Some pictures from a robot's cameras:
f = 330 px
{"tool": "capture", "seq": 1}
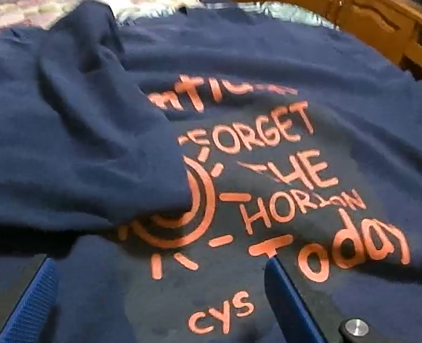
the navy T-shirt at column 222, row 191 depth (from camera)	16.4 centimeters
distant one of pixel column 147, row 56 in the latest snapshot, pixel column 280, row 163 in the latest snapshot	Pixel column 147, row 56 in the latest snapshot
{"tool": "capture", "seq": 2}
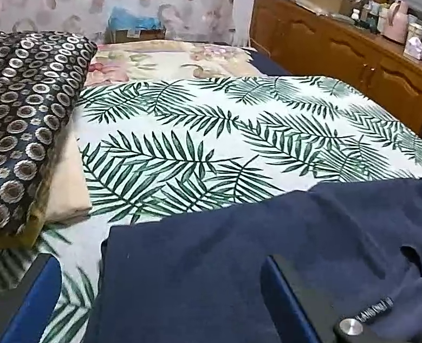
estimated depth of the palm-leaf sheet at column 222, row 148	36.5 centimeters
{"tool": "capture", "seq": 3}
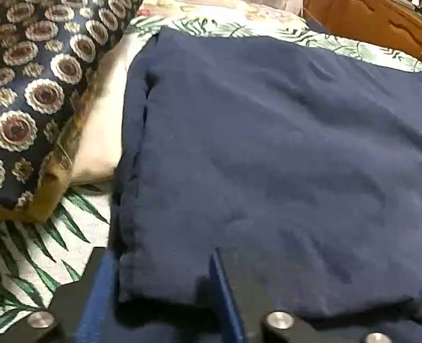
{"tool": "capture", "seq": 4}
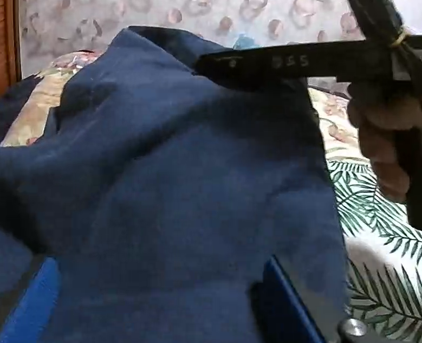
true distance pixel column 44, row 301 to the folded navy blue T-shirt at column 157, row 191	6.0 centimeters
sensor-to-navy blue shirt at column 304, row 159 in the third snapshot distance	19.5 centimeters
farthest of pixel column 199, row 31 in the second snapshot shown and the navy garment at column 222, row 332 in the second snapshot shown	Pixel column 199, row 31 in the second snapshot shown
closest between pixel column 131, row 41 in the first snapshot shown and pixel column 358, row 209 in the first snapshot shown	Pixel column 358, row 209 in the first snapshot shown
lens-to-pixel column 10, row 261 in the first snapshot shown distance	13.0 centimeters
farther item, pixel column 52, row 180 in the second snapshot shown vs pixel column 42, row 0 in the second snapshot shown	Pixel column 42, row 0 in the second snapshot shown
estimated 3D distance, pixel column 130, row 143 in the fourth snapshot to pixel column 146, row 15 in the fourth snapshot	188.1 centimeters
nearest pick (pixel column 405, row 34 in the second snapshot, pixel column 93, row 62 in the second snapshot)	Pixel column 93, row 62 in the second snapshot
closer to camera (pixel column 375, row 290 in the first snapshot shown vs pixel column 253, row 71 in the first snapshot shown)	Pixel column 375, row 290 in the first snapshot shown
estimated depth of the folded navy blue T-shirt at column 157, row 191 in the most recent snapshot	13.0 centimeters
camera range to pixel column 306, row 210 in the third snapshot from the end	28.8 centimeters
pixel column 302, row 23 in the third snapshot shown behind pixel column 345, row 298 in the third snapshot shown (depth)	123.4 centimeters
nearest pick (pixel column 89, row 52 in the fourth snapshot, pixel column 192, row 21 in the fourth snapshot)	Pixel column 89, row 52 in the fourth snapshot
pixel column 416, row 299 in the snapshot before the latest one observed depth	14.4 centimeters
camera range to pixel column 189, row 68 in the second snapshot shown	130.1 centimeters
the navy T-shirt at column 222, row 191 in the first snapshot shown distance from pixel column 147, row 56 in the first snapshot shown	14.8 centimeters
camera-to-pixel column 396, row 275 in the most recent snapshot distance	23.7 centimeters
